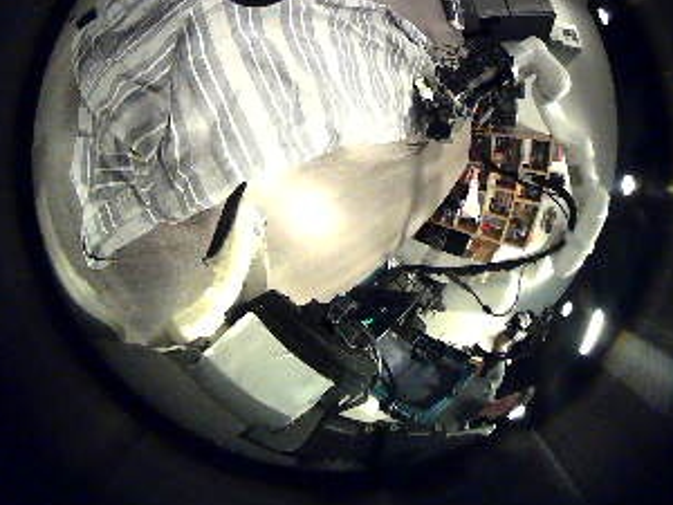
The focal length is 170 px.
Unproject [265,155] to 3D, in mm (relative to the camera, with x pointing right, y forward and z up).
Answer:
(-62, 122, 76)

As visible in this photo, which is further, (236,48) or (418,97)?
(418,97)

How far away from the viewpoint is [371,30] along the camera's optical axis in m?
0.096

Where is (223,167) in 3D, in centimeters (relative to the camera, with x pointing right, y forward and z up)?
(-8.8, 10.4, 5.5)

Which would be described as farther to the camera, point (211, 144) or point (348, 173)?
point (348, 173)

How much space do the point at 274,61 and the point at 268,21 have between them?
0.172ft

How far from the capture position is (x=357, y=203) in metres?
0.282

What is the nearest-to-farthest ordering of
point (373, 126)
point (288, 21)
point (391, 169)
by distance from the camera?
1. point (288, 21)
2. point (373, 126)
3. point (391, 169)

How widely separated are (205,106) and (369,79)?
224 millimetres

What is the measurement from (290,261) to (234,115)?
0.674 ft

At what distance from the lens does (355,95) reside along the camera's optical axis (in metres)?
0.153

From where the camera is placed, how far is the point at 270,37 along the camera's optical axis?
0.062m

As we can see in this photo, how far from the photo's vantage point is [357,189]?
10.47 inches

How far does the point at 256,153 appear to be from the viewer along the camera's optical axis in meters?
0.116

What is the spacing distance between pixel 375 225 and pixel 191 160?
31.8cm

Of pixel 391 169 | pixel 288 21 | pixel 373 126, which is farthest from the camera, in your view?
pixel 391 169

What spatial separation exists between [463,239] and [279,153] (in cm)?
293.1

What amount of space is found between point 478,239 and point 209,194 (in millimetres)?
3040

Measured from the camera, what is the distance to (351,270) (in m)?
0.370

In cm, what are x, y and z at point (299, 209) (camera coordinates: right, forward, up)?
(-5.0, 22.3, 5.4)

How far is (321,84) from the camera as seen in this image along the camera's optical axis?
11.9 cm

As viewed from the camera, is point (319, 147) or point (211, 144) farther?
point (319, 147)

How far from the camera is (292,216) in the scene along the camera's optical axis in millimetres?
223
